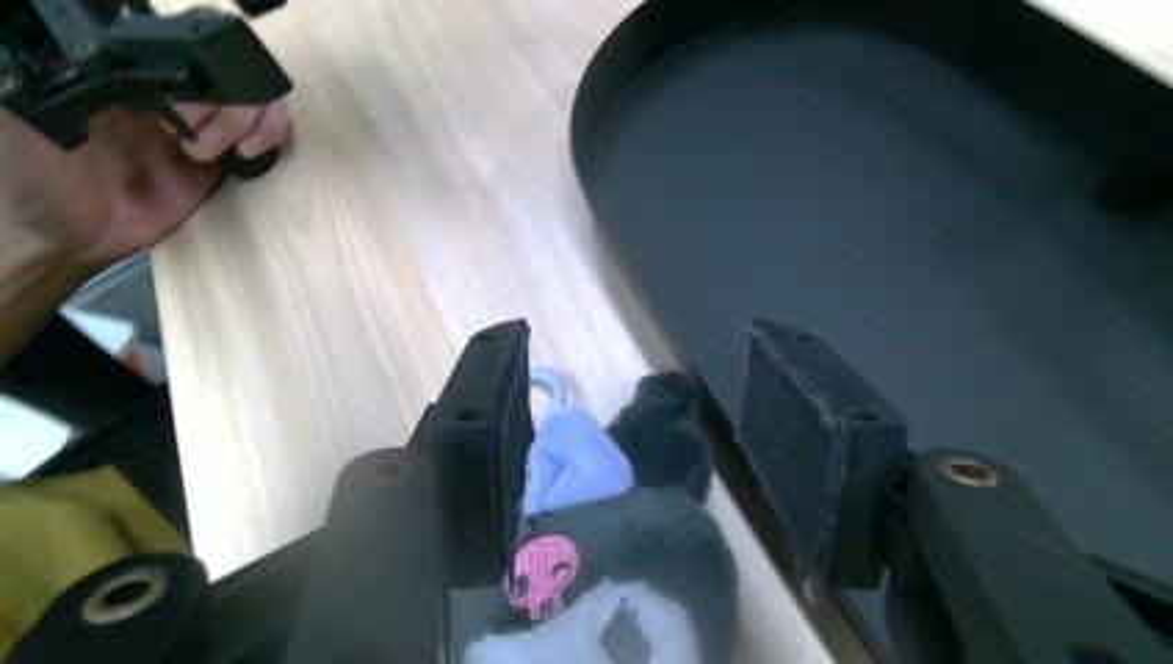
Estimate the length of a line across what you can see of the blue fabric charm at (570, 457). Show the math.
Real size ≈ 2.3 cm
Edge pixels: (560, 411), (580, 503)
Size in the image = sqrt((580 - 560)^2 + (503 - 411)^2) = 94 px
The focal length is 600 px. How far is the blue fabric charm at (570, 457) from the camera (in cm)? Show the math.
Depth = focal length * real size / size in the image = 600 * 2.3 / 94 = 14.7 cm
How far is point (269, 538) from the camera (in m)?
0.20
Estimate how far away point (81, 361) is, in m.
0.41
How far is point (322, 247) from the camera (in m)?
0.25
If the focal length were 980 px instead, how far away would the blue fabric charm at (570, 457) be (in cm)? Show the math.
Depth = focal length * real size / size in the image = 980 * 2.3 / 94 = 24.0 cm
